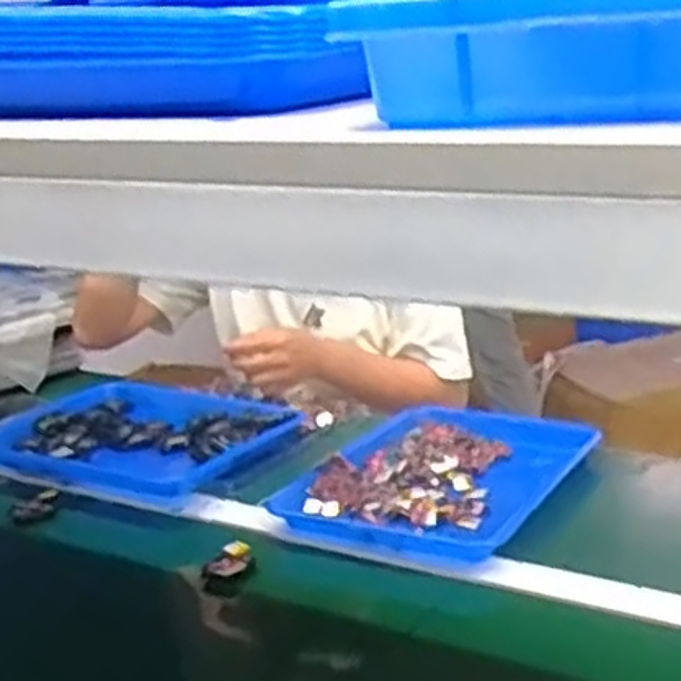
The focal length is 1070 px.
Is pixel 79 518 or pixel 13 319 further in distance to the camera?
pixel 13 319

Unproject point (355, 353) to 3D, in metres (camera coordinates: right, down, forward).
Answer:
(0.020, 0.018, 1.347)

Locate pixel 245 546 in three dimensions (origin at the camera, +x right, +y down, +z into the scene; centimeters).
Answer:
(-8.4, 18.3, 94.3)

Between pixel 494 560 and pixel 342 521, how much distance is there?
0.495 feet

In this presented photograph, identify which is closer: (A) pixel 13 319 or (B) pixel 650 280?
(B) pixel 650 280

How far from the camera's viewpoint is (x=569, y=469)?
102.7 centimetres

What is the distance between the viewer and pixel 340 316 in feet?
4.468

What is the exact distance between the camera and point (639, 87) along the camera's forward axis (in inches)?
14.46

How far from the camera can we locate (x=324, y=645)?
1323 millimetres

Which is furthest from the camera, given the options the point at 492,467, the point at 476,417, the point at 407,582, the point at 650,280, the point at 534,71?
the point at 476,417

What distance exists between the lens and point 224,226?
42.0 centimetres

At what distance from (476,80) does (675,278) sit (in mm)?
105

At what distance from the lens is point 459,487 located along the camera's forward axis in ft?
3.375

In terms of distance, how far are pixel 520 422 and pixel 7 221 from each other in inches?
31.08

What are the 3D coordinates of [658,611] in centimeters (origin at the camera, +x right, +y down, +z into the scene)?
(25.6, 21.7, 82.4)

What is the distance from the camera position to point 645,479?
1025 mm

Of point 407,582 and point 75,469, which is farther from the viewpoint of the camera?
point 75,469

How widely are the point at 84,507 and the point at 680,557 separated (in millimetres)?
602

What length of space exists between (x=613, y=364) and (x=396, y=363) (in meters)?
1.326

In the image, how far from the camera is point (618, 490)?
3.288ft

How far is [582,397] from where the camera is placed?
258.7 centimetres

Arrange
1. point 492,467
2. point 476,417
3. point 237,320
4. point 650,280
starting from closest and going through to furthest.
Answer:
point 650,280 < point 492,467 < point 476,417 < point 237,320

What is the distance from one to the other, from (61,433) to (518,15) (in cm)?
94.6
